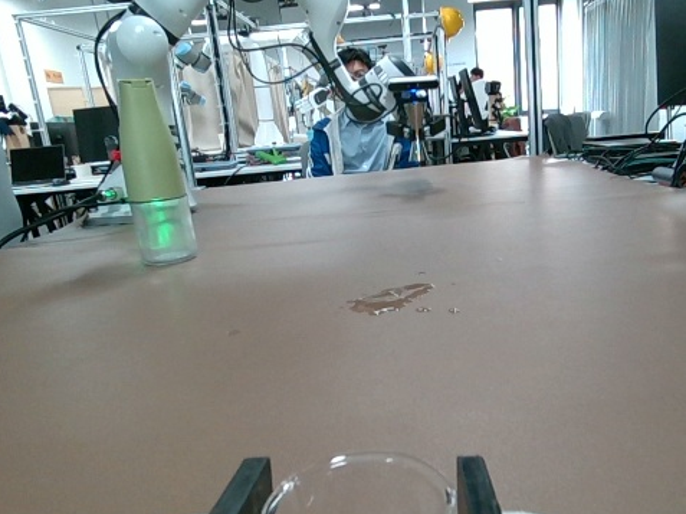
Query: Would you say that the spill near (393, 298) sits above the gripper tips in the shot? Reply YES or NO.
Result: YES
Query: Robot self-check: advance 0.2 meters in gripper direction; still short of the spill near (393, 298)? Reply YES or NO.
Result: YES
